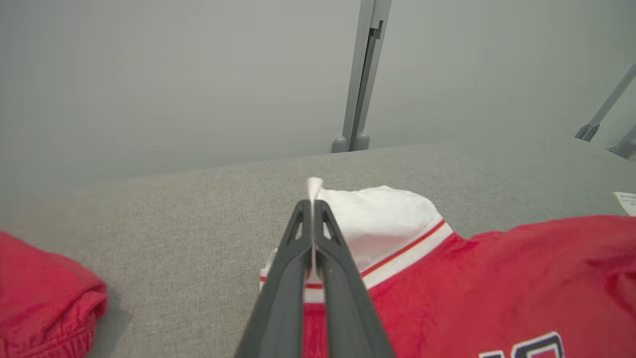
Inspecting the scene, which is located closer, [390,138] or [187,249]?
[187,249]

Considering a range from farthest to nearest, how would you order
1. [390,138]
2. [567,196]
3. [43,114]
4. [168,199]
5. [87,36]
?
[390,138]
[43,114]
[87,36]
[567,196]
[168,199]

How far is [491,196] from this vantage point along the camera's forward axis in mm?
283

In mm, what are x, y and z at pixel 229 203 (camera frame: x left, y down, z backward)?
(89, 32, -253)

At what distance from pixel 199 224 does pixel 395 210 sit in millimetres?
176

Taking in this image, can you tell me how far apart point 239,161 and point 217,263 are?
16.16 inches

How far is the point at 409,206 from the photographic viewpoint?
0.559 ft

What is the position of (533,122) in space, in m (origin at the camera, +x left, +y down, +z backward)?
(-0.738, -0.172, -0.801)

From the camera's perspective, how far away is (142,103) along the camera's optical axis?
0.447 metres

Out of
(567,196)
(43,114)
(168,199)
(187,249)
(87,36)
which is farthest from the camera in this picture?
(43,114)

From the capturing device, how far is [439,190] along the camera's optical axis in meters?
0.283

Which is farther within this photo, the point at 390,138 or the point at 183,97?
the point at 390,138

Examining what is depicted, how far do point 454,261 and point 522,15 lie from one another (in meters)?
0.685

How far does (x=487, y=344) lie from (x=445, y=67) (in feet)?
1.975

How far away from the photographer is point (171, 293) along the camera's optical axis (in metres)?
0.176

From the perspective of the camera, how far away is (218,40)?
0.421 m

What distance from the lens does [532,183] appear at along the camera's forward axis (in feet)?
1.038

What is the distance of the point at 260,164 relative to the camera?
0.315 m

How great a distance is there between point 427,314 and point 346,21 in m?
0.487

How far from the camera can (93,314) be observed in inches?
5.34

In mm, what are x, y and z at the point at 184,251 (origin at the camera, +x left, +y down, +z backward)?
(111, 66, -204)

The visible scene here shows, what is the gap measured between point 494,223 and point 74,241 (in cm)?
39.5

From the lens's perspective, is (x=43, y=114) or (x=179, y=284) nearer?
(x=179, y=284)
